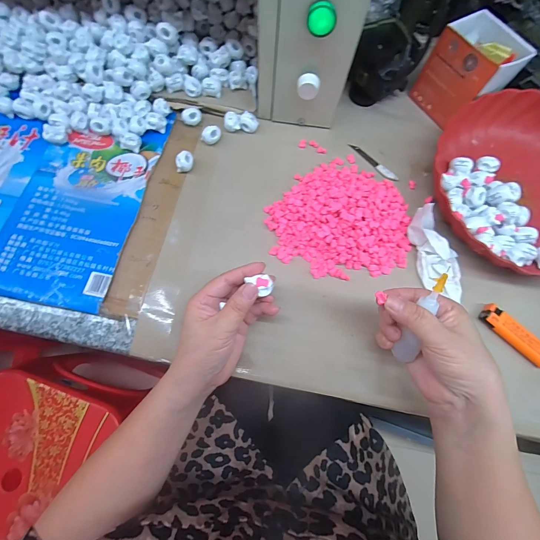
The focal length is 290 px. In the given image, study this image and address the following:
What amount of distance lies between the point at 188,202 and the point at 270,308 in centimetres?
18.4

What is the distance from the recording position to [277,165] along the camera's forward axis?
0.398 meters

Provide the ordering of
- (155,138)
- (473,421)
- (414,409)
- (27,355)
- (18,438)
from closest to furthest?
(473,421), (414,409), (155,138), (18,438), (27,355)

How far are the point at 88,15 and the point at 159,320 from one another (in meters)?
0.422

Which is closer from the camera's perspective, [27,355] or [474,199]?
[474,199]

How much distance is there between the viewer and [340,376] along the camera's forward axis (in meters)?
0.321

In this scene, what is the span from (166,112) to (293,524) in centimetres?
46.9

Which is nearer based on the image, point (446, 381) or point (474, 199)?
point (446, 381)

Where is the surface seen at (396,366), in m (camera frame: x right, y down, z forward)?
(0.133, 0.101, 0.311)

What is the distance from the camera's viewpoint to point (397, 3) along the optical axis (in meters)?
0.463

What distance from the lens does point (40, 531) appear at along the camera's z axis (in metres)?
0.247

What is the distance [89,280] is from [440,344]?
35.1cm

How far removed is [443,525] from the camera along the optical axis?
280 mm

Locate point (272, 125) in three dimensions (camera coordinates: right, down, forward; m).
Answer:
(0.003, -0.208, 0.415)

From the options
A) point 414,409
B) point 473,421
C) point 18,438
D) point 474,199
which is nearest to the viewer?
point 473,421

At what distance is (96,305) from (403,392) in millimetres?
339

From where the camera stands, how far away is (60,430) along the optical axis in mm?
514

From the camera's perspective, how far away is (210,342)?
0.856 feet

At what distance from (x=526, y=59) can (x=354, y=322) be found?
0.383 metres

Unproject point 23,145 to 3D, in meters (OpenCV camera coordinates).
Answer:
(-0.324, -0.164, 0.379)

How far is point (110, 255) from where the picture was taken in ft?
1.105

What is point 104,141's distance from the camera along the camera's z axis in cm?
38.9

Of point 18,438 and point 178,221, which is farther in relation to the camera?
point 18,438
